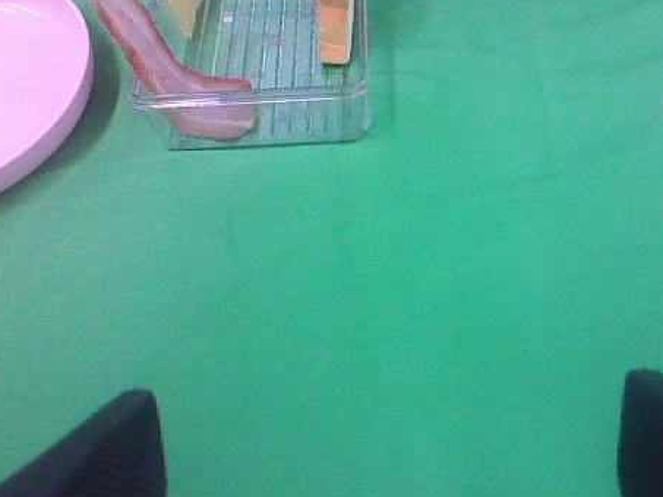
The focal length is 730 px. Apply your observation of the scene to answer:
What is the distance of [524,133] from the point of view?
42.4cm

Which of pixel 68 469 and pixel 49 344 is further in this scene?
pixel 49 344

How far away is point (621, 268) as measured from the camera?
36.9 cm

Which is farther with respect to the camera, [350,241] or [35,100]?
[35,100]

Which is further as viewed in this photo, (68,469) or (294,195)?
(294,195)

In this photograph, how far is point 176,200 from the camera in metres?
0.422

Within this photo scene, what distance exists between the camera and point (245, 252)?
1.305ft

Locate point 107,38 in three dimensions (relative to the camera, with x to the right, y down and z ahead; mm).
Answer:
(-149, -141, 504)

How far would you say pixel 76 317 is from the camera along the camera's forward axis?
386 mm

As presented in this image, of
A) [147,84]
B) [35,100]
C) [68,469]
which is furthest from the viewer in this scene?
[35,100]

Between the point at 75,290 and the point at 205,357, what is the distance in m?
0.084

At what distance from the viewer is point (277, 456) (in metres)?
0.335

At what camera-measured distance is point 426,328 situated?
1.186ft

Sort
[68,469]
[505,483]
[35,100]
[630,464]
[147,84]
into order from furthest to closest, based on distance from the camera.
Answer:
[35,100] → [147,84] → [505,483] → [630,464] → [68,469]

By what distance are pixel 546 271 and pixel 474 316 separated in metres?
0.046

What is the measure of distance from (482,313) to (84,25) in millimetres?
305

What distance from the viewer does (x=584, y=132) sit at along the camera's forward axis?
1.378 feet

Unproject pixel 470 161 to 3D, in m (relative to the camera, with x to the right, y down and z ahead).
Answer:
(0.080, -0.050, 0.416)

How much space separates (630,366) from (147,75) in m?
0.294

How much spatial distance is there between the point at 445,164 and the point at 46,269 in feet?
0.741

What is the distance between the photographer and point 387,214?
0.402 metres

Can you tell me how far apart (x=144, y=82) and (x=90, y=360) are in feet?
0.505

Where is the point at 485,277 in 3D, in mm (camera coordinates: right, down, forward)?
(79, 15, 374)
